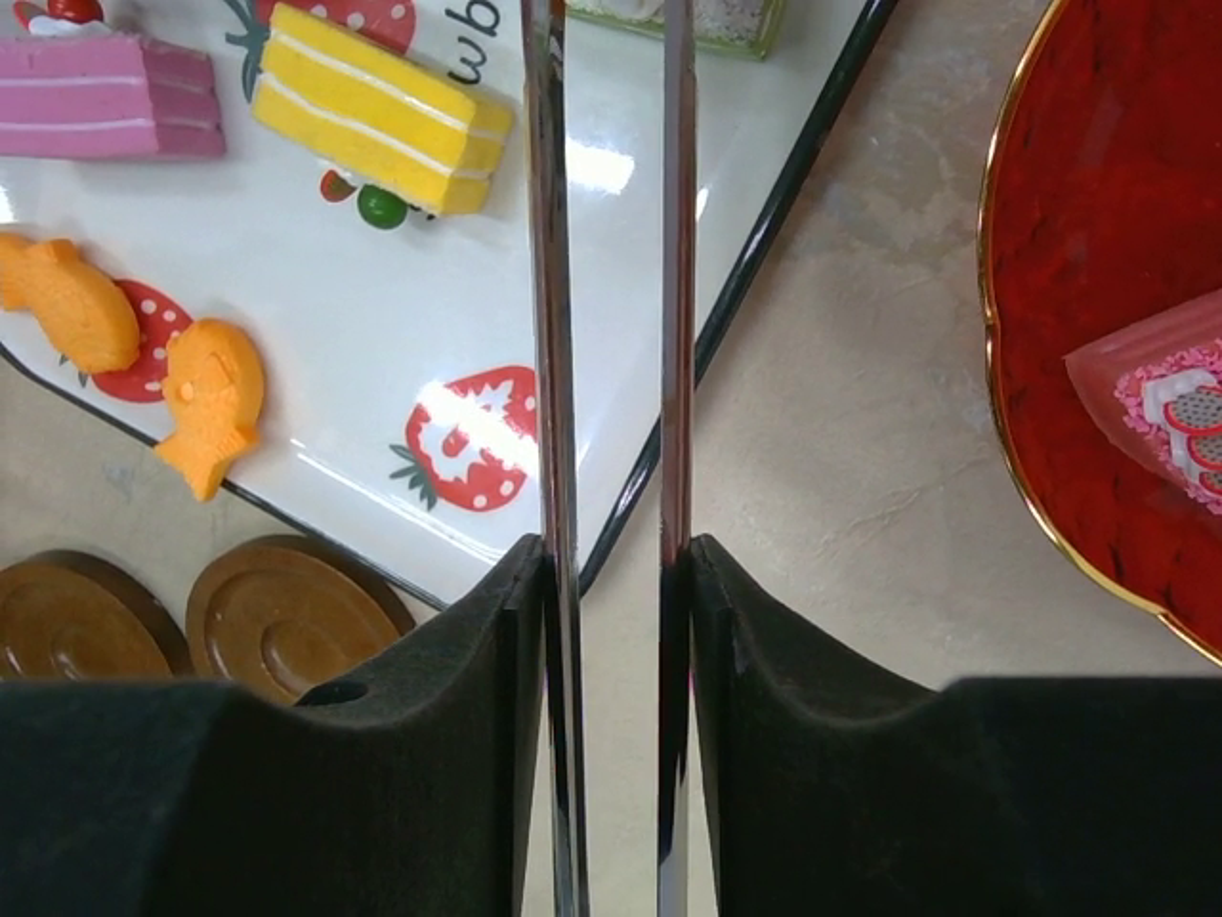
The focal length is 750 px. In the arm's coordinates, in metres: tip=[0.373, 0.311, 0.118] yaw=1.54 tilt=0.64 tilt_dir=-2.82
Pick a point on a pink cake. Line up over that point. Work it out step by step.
Pink cake: pixel (100, 96)
Spot straight below the gripper: (697, 428)
Gap right in the picture: about -0.176 m
Gap up in the picture: about 0.101 m
Picture right, in the arm's axes = (cos(yaw), sin(yaw)) = (cos(1.54), sin(1.54)) = (0.031, 1.000)
Picture up, in the arm's axes = (-sin(yaw), cos(yaw)) = (-1.000, 0.031)
Move = gap right * picture right + gap up * picture up = -0.176 * (0.031, 1.000) + 0.101 * (-1.000, 0.031) = (-0.106, -0.173) m
New position = tip + move = (0.373, 0.311) + (-0.106, -0.173) = (0.267, 0.138) m
Length of the move = sqrt((-0.106)^2 + (-0.173)^2) = 0.203 m
Lined up before the move (within 0.02 m)? 0.203 >= 0.02, so no
